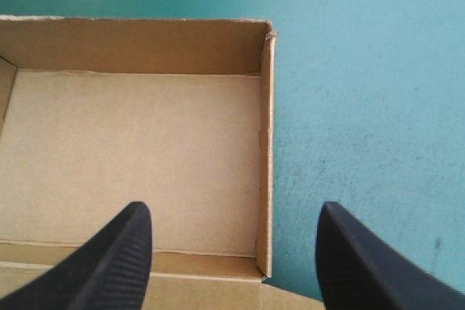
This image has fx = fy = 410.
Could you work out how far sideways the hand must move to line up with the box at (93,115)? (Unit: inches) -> 5.4 in left
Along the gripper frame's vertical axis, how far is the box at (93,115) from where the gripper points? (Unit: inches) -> 2.6 in down
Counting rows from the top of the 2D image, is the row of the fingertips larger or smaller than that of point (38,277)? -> Smaller
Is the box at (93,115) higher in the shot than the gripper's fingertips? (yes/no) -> Yes
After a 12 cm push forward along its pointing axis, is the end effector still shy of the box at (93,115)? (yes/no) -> Yes
